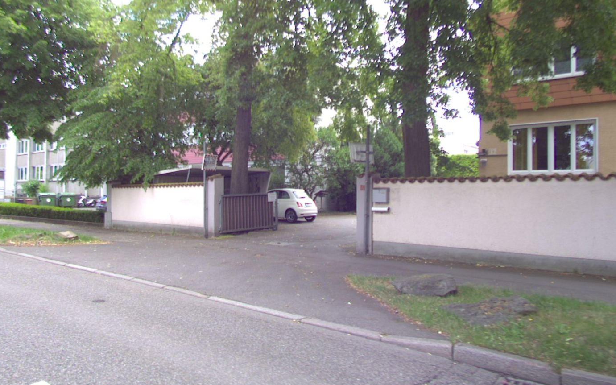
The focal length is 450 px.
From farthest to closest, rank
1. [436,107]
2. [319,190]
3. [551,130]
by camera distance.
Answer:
1. [319,190]
2. [551,130]
3. [436,107]

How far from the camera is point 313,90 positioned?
8.72 m

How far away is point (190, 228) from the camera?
14.8 meters

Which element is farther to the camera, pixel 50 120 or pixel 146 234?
pixel 50 120

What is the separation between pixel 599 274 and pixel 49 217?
76.4ft

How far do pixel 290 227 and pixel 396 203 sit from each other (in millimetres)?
7578

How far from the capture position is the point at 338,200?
3014 centimetres

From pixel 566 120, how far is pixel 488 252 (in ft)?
33.0

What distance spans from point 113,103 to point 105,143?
10.8 ft

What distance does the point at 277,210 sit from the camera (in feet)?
52.5

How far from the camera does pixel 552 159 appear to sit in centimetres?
1683

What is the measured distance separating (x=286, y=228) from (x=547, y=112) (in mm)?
10482

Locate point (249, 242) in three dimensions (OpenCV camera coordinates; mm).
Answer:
(-1701, 1402, 12706)

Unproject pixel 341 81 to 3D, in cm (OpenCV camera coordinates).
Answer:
(65, -216, 895)

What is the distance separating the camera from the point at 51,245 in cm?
1288

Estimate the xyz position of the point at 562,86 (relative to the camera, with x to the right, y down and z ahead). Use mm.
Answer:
(9070, -3696, 16376)

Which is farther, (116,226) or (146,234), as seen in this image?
(116,226)

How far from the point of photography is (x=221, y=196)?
46.4 feet

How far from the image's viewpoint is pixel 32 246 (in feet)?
41.5

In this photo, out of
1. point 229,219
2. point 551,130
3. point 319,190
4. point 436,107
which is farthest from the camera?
point 319,190

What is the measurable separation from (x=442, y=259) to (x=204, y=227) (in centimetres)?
754

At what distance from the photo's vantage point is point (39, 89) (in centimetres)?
1844

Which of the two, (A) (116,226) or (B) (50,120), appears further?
(B) (50,120)
